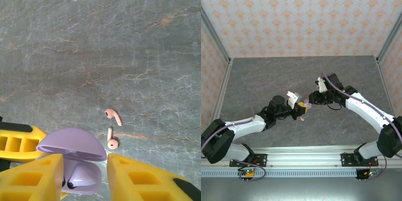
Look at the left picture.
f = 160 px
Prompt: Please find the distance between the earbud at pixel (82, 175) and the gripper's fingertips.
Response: Approx. 0.8 in

